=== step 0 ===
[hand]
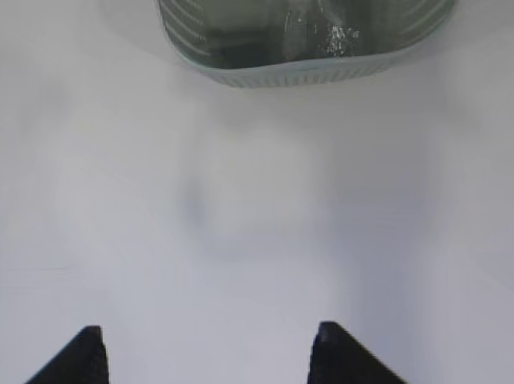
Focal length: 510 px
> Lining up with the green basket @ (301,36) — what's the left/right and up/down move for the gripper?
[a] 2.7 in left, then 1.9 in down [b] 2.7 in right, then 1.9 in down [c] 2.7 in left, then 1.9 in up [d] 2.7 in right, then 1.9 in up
[d]
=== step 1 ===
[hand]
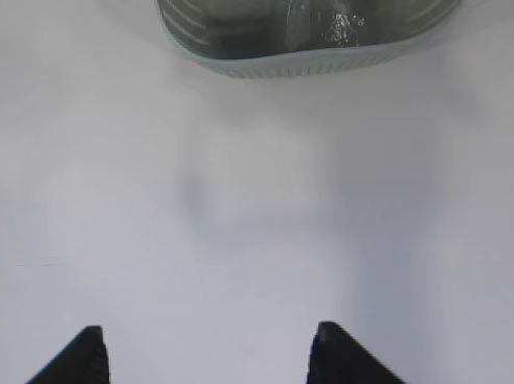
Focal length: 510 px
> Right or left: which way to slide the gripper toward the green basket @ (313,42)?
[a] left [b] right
[b]
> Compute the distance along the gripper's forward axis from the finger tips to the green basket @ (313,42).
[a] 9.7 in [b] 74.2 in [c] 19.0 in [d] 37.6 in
[a]
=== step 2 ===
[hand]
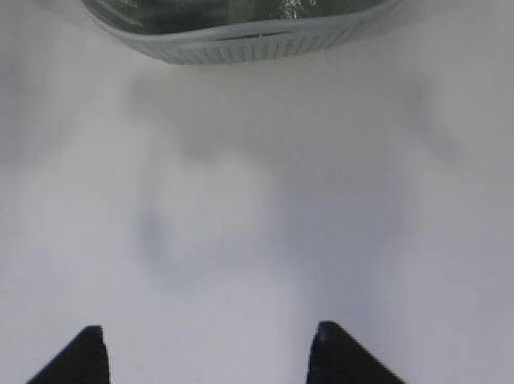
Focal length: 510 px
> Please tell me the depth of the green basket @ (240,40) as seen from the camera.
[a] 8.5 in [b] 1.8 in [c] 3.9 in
[a]
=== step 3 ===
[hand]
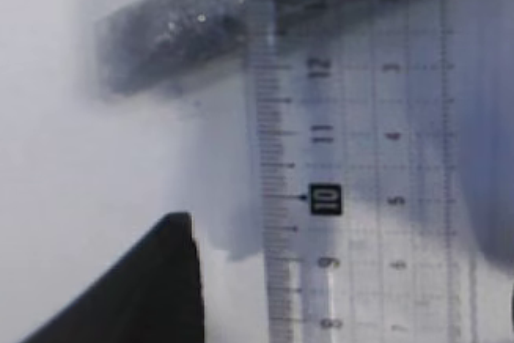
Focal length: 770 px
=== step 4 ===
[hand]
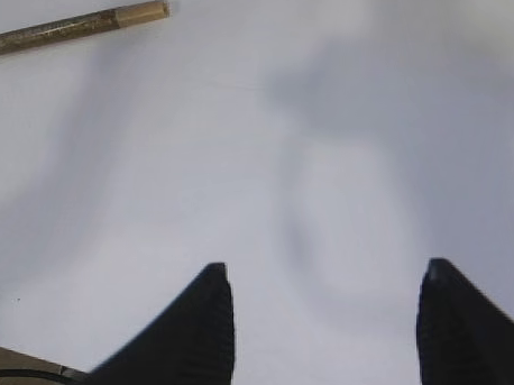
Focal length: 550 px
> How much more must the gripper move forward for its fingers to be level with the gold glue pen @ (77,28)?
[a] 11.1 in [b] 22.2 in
[a]
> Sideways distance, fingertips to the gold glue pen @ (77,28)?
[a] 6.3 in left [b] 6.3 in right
[a]
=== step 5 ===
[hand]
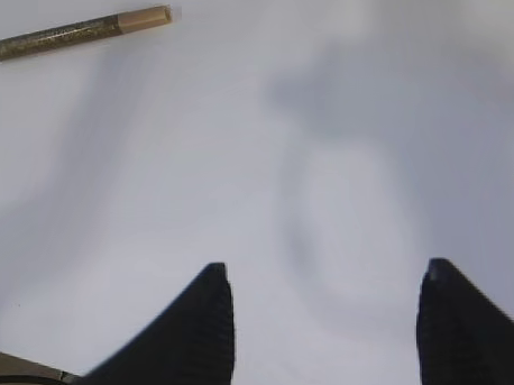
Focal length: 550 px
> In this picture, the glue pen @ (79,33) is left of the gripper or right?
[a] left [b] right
[a]
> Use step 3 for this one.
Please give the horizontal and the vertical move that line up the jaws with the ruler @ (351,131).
0.0 in left, then 0.7 in up
